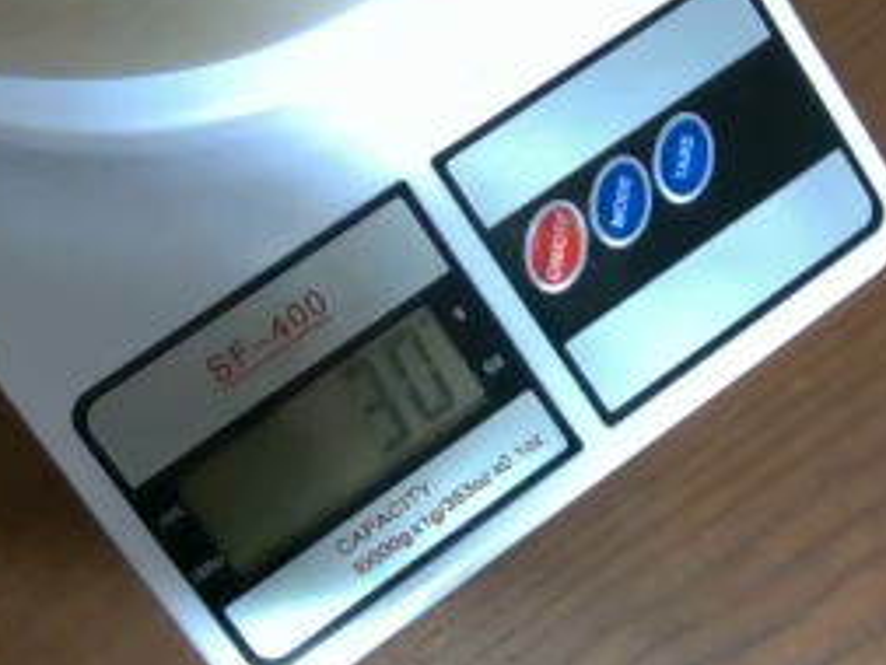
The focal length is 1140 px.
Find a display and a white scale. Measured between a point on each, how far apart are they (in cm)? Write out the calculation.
Display: pixel (362, 425), depth: about 19.1 cm
White scale: pixel (355, 274), depth: about 19.0 cm
Gap across the image: about 2.5 cm
Depth gap = 19.1 - 19.0 = 0.1 cm
Distance = sqrt(gap across the image^2 + depth gap^2) = sqrt(2.5^2 + 0.1^2) = 2.5 cm
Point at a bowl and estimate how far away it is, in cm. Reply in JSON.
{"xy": [166, 12], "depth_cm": 11.8}
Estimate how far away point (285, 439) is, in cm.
18.8
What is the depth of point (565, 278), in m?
0.198
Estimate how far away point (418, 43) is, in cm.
19.2
